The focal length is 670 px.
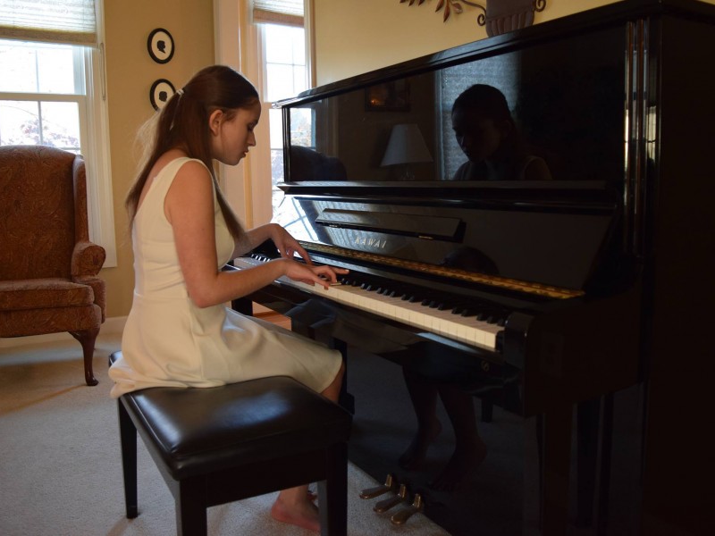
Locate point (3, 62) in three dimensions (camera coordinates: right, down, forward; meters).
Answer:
(-2.23, -1.29, 4.30)

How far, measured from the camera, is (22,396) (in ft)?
10.8

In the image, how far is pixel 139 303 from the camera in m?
1.80

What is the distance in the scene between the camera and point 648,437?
1367 mm

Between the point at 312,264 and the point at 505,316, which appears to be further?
the point at 312,264

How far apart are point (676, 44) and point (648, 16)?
8 centimetres

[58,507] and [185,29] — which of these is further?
[185,29]

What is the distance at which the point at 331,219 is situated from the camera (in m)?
2.24

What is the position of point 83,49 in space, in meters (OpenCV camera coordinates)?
(-1.79, -1.43, 4.45)

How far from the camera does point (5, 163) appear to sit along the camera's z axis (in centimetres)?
391

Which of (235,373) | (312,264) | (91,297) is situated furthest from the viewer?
(91,297)

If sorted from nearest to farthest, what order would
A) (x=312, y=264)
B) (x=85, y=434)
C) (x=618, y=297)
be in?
(x=618, y=297) < (x=312, y=264) < (x=85, y=434)

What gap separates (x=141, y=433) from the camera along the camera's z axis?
155cm

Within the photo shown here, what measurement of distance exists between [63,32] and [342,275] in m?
3.39

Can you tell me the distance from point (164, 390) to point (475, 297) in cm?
78

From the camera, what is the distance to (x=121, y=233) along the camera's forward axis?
4649 mm

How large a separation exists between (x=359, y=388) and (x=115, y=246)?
2964 mm

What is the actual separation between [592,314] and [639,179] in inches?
11.9

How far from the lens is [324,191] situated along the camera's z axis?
2.42 metres

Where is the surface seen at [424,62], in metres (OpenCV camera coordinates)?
(0.18, -0.56, 1.82)

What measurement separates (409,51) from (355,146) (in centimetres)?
76

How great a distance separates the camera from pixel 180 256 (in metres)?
1.63

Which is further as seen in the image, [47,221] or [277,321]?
[277,321]
